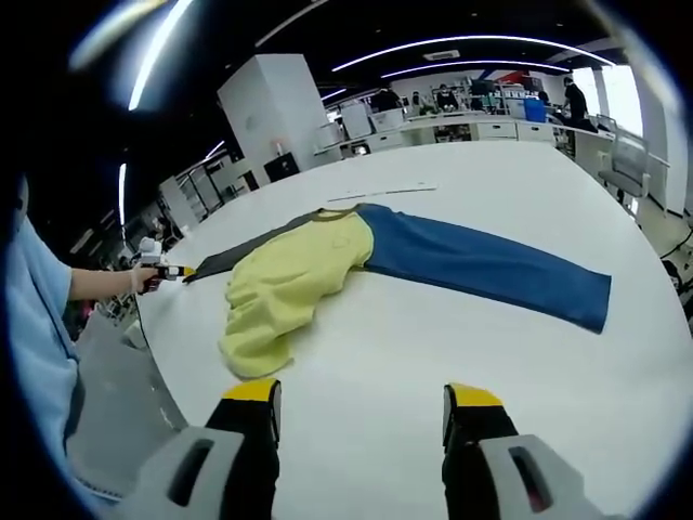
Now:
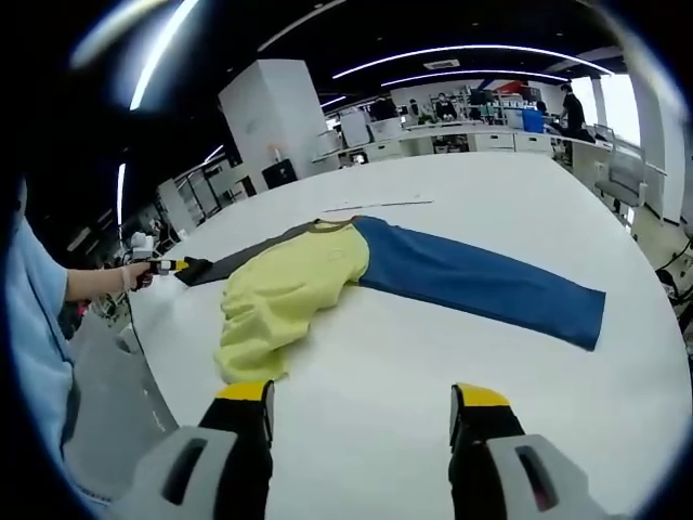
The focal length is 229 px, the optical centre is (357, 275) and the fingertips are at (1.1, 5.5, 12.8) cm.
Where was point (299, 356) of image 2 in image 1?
[304, 341]
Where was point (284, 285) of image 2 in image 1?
[288, 273]
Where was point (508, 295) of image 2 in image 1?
[514, 278]
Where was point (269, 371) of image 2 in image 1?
[274, 357]
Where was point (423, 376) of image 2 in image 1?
[427, 362]
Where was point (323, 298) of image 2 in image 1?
[327, 284]
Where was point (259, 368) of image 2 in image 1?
[264, 355]
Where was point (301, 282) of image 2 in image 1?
[305, 269]
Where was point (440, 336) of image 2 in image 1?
[445, 319]
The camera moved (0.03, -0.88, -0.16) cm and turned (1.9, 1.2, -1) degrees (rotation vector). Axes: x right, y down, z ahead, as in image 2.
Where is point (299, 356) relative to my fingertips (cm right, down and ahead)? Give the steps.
Same point in image 1: (304, 341)
Lens distortion: small
Corrected for the turn = (304, 341) rotated by (-1.9, -1.2, 1) degrees = (297, 349)
Shift in y = 349 - 356 = -7 px, too small to triangulate
Depth by eye: about 23.3 cm
Right of the camera: about -6.4 cm
Down from the camera: about 8.8 cm
Offset = (right, down, depth) - fingertips = (-6.4, 8.8, 23.3) - (1.1, 5.5, 12.8) = (-7.5, 3.3, 10.5) cm
If I closed now, would that point be between the fingertips? no
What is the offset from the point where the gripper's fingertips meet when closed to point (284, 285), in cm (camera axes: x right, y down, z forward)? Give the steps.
Same point in image 1: (288, 273)
Lens distortion: small
Corrected for the turn = (288, 273) rotated by (-1.9, -1.2, 1) degrees = (283, 279)
Shift in y = 279 - 285 = -6 px, too small to triangulate
Depth by eye: about 33.1 cm
Right of the camera: about -11.0 cm
Down from the camera: about 1.4 cm
Offset = (right, down, depth) - fingertips = (-11.0, 1.4, 33.1) - (1.1, 5.5, 12.8) = (-12.1, -4.1, 20.3) cm
If I closed now, would that point be between the fingertips? no
